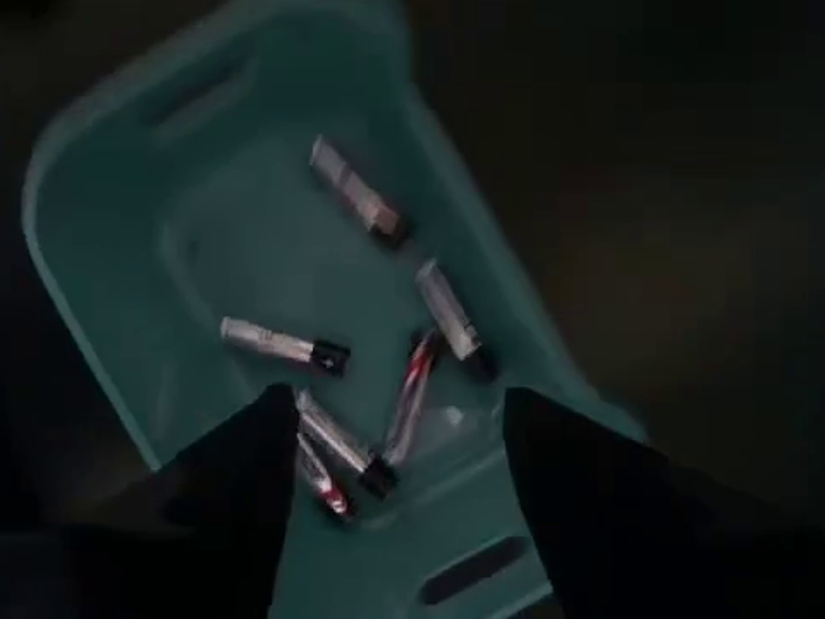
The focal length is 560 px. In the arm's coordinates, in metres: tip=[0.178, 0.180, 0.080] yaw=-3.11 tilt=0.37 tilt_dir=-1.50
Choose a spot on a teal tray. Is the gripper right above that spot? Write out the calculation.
Teal tray: pixel (102, 258)
Where the gripper would land: (379, 378)
Gap right in the picture: about -0.078 m
Gap up in the picture: about 0.035 m
Picture right, in the arm's axes = (cos(yaw), sin(yaw)) = (cos(-3.11), sin(-3.11)) = (-1.000, -0.032)
Picture up, in the arm's axes = (-sin(yaw), cos(yaw)) = (0.032, -1.000)
Move = gap right * picture right + gap up * picture up = -0.078 * (-1.000, -0.032) + 0.035 * (0.032, -1.000) = (0.079, -0.033) m
New position = tip + move = (0.178, 0.180) + (0.079, -0.033) = (0.257, 0.147) m
Length of the move = sqrt(0.079^2 + (-0.033)^2) = 0.086 m
Lined up (within 0.02 m)? 0.086 >= 0.02, so no
